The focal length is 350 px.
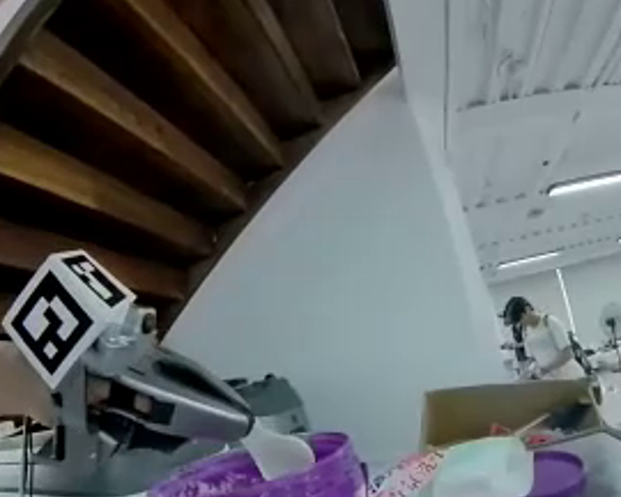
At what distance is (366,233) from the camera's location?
5.402ft

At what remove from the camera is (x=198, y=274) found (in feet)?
5.997

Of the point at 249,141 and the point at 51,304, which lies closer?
the point at 51,304

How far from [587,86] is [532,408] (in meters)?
2.512

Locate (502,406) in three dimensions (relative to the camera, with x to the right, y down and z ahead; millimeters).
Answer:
(588, 465, 877)

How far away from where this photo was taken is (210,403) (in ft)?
0.802

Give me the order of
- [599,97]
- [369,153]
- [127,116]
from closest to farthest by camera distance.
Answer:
[127,116] → [369,153] → [599,97]

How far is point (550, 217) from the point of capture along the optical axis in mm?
3685

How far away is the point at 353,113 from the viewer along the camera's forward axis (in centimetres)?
183.5

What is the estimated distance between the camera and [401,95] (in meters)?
1.814

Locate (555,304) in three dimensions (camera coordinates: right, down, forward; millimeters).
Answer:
(3098, 576, 3712)

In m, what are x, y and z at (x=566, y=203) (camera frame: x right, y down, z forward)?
(2.975, -0.696, 3.536)

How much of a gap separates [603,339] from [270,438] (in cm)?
513.4

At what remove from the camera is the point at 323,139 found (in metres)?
1.824

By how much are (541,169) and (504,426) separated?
325.8 cm

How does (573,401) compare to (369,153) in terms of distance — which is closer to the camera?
(573,401)

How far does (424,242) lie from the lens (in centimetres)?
157.3

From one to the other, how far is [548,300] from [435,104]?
324.7 cm

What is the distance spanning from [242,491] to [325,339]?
142.1cm

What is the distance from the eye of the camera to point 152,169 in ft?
4.426

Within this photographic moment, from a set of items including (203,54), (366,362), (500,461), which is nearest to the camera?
(500,461)

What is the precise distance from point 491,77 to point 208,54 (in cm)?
173.8

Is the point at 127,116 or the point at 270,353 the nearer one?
the point at 127,116
